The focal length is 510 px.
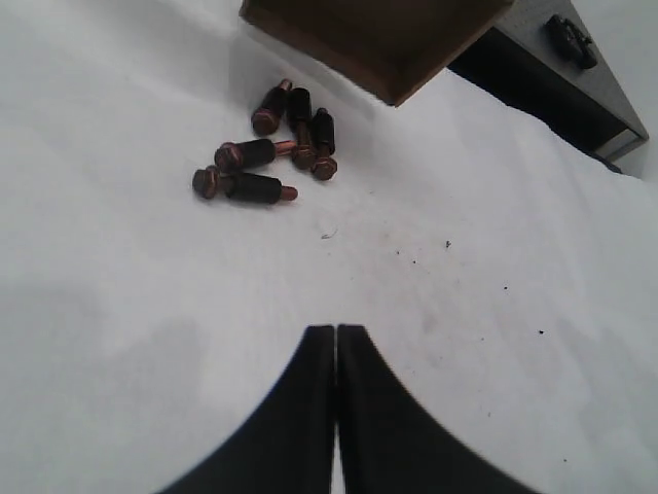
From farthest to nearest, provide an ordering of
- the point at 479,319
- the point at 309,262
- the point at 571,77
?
the point at 571,77
the point at 479,319
the point at 309,262

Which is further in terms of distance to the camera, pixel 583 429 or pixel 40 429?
pixel 583 429

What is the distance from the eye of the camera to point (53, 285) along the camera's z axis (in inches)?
9.05

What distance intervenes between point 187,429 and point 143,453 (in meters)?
0.02

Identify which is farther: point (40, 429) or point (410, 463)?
point (40, 429)

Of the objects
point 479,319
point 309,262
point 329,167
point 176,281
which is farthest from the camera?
point 479,319

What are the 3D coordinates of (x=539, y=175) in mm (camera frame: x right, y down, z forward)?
(270, -64, 659)

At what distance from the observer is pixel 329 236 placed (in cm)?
35.7

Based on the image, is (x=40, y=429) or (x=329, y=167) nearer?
(x=40, y=429)

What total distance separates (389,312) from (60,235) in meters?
0.21

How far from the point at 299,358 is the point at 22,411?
159mm

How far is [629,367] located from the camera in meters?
0.53

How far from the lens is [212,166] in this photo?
318 mm

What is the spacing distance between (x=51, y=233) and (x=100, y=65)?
4.82 inches

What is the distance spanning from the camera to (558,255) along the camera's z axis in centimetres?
56.9

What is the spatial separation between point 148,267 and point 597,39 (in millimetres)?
1103

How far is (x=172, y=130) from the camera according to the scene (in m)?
0.32

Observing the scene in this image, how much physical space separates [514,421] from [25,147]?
1.186 feet

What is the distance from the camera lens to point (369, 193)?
412mm

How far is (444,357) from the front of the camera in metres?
0.37

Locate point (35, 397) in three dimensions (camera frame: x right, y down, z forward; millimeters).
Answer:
(-117, 69, 204)

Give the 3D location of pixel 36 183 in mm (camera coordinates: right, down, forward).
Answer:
(-143, -20, 249)

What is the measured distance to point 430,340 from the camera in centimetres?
36.6
